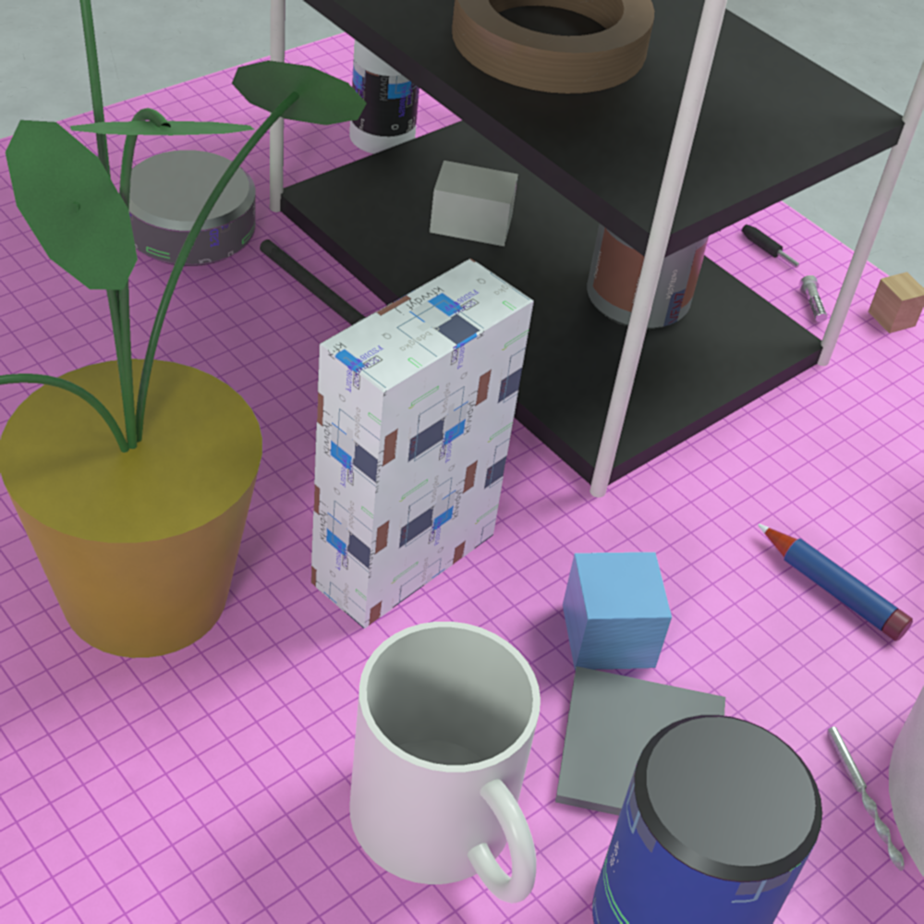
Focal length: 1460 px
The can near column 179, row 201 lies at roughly 92 cm from the camera.
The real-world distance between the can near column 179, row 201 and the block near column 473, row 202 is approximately 18 cm.
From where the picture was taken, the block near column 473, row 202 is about 93 cm away.
